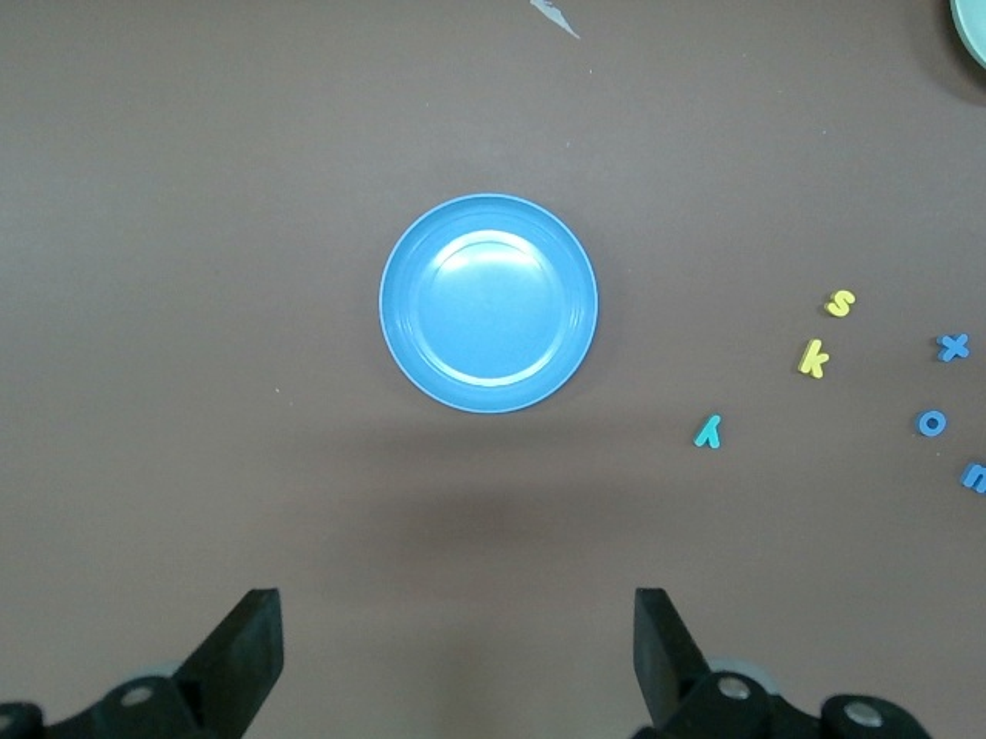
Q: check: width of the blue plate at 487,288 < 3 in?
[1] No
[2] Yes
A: 1
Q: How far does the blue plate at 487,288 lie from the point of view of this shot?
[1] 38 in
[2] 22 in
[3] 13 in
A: 2
